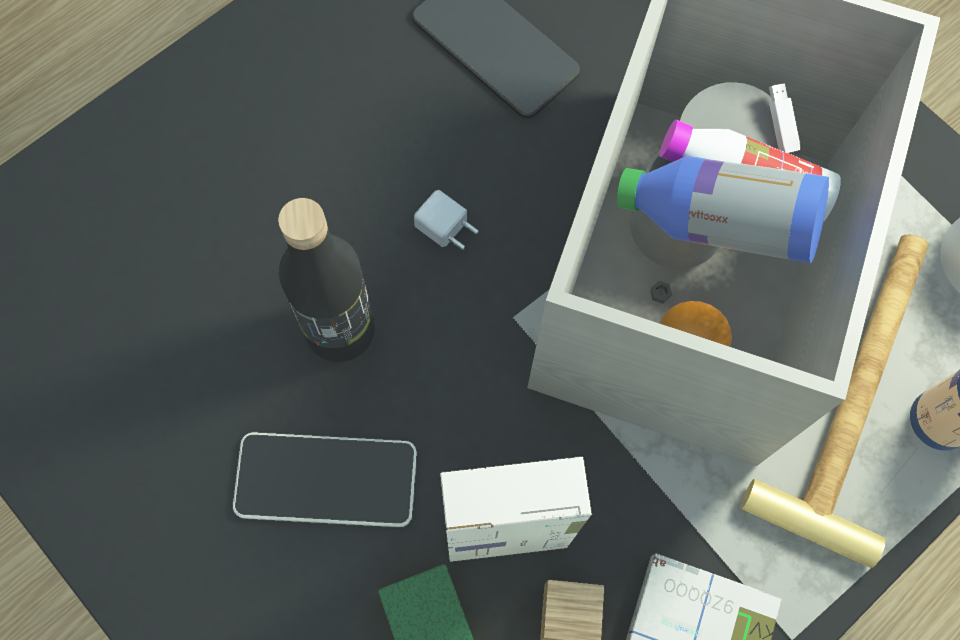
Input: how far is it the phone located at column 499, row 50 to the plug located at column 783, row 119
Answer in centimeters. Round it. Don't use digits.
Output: Twenty-nine centimetres
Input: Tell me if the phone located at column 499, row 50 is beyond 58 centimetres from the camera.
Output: Yes
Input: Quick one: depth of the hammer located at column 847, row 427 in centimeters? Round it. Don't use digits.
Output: Eighty-eight centimetres
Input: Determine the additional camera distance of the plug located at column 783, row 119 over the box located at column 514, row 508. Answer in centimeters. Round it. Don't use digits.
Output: Fourteen centimetres
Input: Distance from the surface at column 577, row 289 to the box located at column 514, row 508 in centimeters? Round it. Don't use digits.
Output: Twenty-nine centimetres
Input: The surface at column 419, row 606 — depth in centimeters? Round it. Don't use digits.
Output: Eighty-three centimetres
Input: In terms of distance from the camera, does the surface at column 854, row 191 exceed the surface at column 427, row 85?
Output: No
